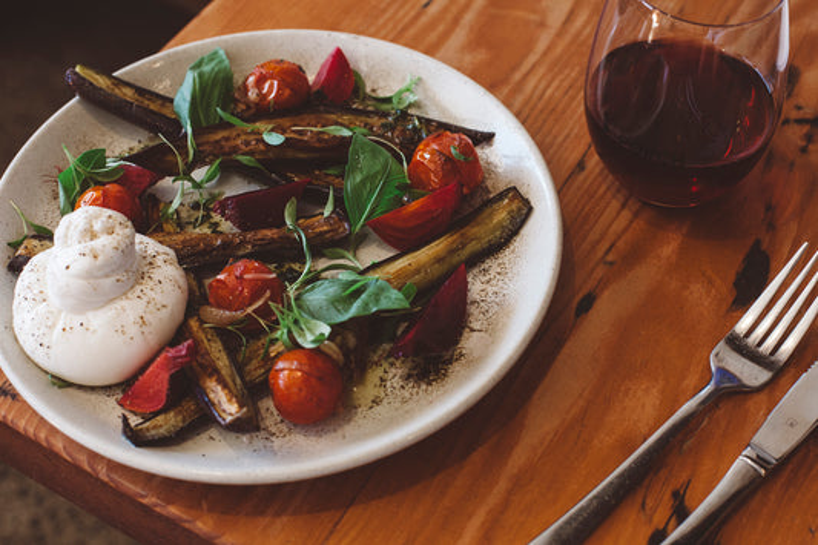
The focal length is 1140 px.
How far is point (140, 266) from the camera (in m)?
0.516
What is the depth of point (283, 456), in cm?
47.8
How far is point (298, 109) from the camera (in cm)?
60.4
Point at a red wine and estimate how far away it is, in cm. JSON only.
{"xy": [677, 118], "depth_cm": 51.2}
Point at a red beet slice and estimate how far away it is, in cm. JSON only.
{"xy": [258, 206], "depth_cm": 56.7}
